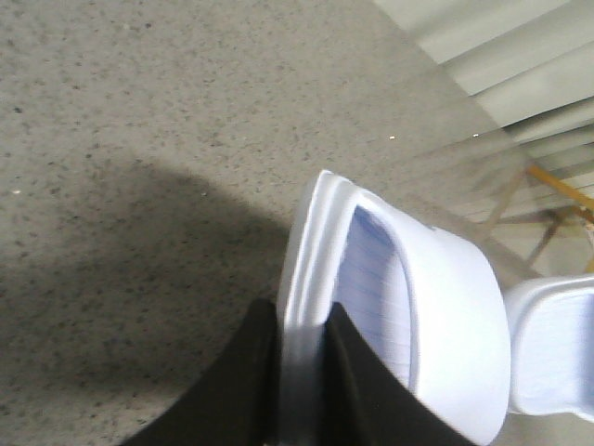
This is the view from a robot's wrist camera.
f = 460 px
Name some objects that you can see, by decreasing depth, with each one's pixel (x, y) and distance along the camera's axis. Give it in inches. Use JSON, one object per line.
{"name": "white corrugated panel", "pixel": [539, 148], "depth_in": 39.2}
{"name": "white corrugated panel", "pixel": [579, 114], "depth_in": 34.3}
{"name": "white corrugated panel", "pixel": [566, 79], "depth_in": 28.8}
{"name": "white corrugated panel", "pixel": [567, 28], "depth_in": 23.5}
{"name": "white corrugated panel", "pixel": [470, 25], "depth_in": 22.5}

